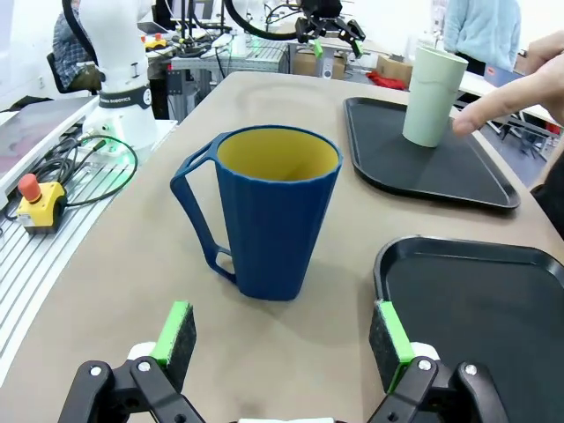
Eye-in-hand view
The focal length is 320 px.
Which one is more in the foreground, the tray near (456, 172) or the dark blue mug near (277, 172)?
dark blue mug
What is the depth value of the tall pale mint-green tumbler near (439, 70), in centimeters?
40
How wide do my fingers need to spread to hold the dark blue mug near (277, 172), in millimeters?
101
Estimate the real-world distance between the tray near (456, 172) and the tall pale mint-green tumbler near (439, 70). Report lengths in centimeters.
16
